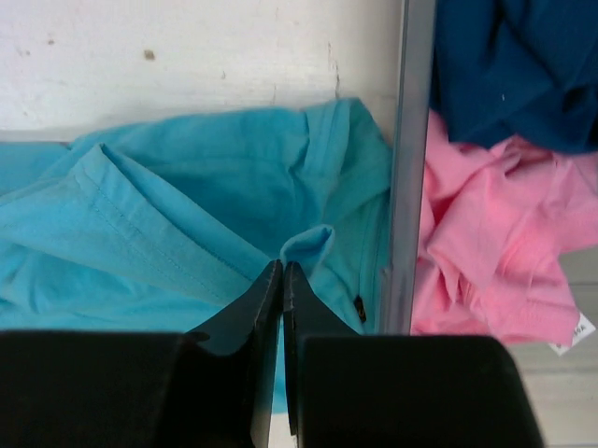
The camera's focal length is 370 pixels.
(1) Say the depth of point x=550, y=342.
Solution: 232 millimetres
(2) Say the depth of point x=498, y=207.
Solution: 204 millimetres
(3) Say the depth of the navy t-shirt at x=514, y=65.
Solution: 147 millimetres
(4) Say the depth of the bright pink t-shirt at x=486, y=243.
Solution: 201 millimetres
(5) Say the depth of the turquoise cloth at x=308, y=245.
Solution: 163 millimetres
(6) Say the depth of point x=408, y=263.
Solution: 156 millimetres
